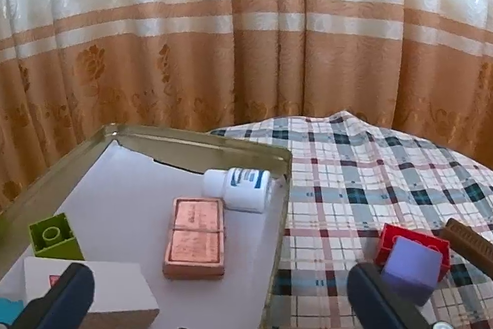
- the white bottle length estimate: 58mm
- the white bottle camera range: 250mm
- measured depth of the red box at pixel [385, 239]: 215mm
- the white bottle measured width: 36mm
